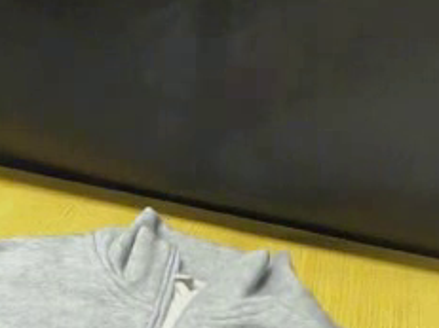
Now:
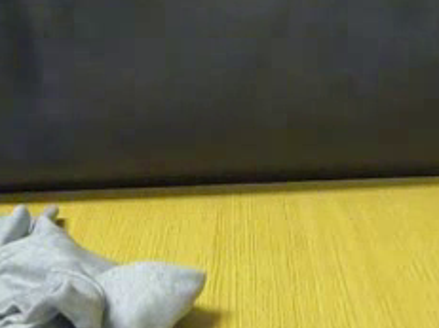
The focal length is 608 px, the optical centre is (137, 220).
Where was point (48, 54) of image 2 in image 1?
[336, 78]
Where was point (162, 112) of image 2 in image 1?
[434, 175]
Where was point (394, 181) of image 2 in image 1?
out of view
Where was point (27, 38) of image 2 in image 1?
[318, 55]
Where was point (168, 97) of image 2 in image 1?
out of view
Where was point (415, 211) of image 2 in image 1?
out of view
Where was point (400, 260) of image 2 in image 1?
out of view
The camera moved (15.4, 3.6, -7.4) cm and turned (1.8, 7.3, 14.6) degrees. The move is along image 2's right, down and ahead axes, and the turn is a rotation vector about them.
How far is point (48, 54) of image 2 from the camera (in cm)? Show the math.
Match in image 1: (336, 78)
Lens distortion: too large to triangulate
Depth ≈ 57.1 cm
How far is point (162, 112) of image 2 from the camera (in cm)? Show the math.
Match in image 1: (434, 175)
Lens distortion: too large to triangulate
Depth ≈ 59.1 cm
